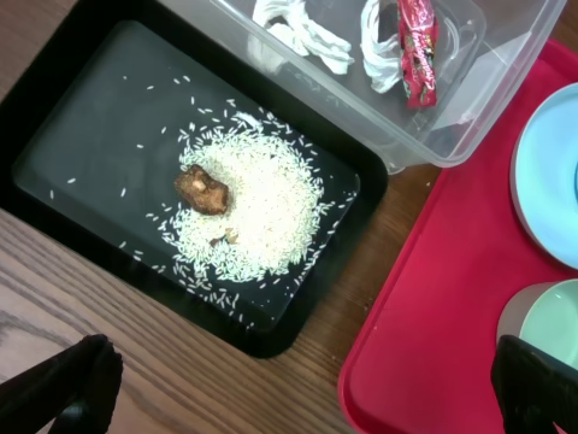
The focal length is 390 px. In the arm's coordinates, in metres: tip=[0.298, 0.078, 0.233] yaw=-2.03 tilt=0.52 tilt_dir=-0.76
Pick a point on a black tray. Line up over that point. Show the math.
Black tray: at (77, 113)
Going straight down, the gripper lands at: (258, 267)
Gap right in the picture ≈ -0.146 m
Gap up in the picture ≈ 0.124 m
Picture right, in the arm's axes = (cos(yaw), sin(yaw)) = (cos(-2.03), sin(-2.03)) = (-0.443, -0.896)
Picture up, in the arm's axes = (-sin(yaw), cos(yaw)) = (0.896, -0.443)
Move = gap right × picture right + gap up × picture up = -0.146 × (-0.443, -0.896) + 0.124 × (0.896, -0.443) = (0.176, 0.076) m
Target = tip + move = (0.298, 0.078) + (0.176, 0.076) = (0.474, 0.154) m
Distance to move = √(0.176² + 0.076²) = 0.192 m
Lined up before the move (within 0.02 m)? 0.192 ≥ 0.02, so no
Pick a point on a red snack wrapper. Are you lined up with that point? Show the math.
Red snack wrapper: at (419, 25)
Going straight down, the gripper lands at: (258, 267)
Gap right in the picture ≈ 0.130 m
Gap up in the picture ≈ 0.205 m
Picture right, in the arm's axes = (cos(yaw), sin(yaw)) = (cos(-2.03), sin(-2.03)) = (-0.443, -0.896)
Picture up, in the arm's axes = (-sin(yaw), cos(yaw)) = (0.896, -0.443)
Move = gap right × picture right + gap up × picture up = 0.130 × (-0.443, -0.896) + 0.205 × (0.896, -0.443) = (0.126, -0.207) m
Target = tip + move = (0.298, 0.078) + (0.126, -0.207) = (0.424, -0.129) m
Distance to move = √(0.126² + (-0.207)²) = 0.242 m
Lined up (within 0.02 m)? 0.242 ≥ 0.02, so no
